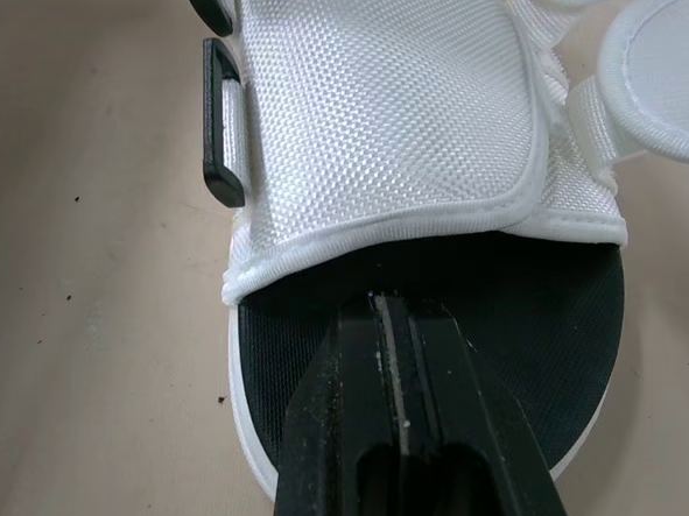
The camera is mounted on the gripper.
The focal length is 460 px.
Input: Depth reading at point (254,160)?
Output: about 8.9cm
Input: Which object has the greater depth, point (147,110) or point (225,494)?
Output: point (147,110)
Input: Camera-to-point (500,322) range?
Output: about 10.4cm
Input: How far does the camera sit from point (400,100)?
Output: about 8.7cm
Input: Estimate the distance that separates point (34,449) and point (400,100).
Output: about 10.4cm
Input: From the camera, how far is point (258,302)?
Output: about 9.5cm
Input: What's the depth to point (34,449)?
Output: about 9.5cm
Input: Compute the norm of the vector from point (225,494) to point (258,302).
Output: about 4.0cm
